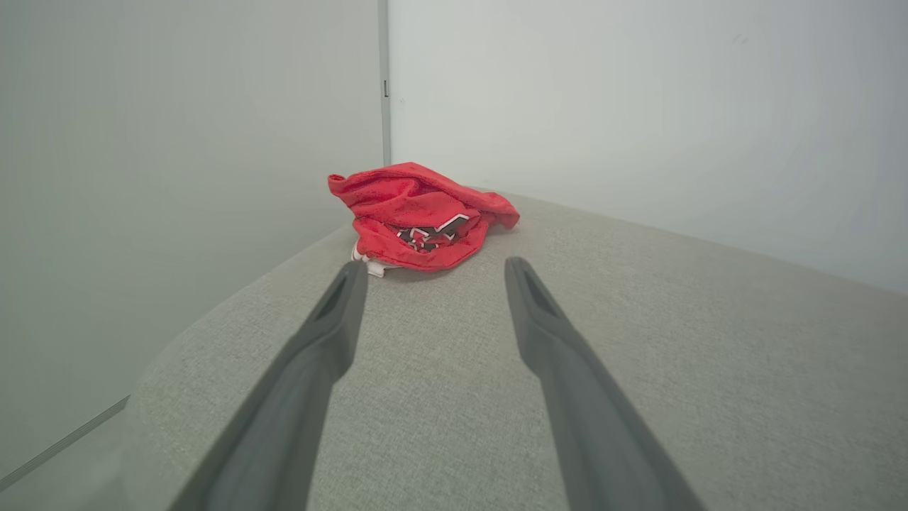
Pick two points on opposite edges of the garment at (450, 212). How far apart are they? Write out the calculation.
True size ≈ 17.5 cm
Opposite edges: (354, 228), (510, 203)
Size in pixels = √((510 − 354)² + (228 − 203)²) = 158 px
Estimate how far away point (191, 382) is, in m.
0.250
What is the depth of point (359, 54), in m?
0.709
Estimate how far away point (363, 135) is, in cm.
79.6
